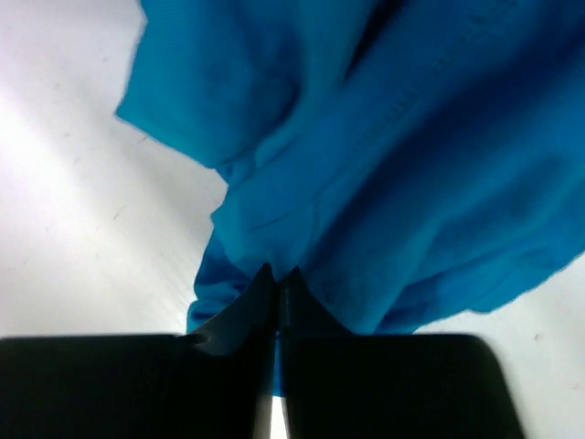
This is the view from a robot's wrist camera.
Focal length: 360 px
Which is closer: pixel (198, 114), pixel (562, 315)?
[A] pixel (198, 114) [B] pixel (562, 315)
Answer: A
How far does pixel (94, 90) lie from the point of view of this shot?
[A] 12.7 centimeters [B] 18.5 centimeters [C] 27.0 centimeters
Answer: B
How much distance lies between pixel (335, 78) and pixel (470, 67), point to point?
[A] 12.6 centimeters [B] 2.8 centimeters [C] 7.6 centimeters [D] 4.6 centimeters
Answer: D
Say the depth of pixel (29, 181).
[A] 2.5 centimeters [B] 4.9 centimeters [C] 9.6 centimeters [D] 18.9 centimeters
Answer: D
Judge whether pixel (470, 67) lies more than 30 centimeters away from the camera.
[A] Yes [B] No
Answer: B
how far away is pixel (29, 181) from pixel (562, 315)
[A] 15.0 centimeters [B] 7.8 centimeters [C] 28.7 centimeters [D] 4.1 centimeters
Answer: C
